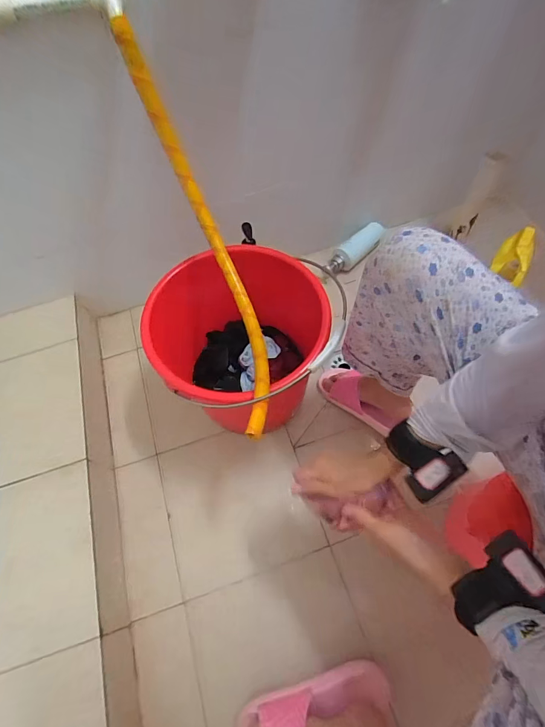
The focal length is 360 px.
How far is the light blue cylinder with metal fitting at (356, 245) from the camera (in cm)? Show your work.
Edges: (331, 271), (381, 224)
Real span: about 19.3 cm
Span in the image = sqrt((381 - 331)^2 + (271 - 224)^2) = 69 px
Depth = focal length * real span / span in the image = 360 * 19.3 / 69 = 100.7 cm
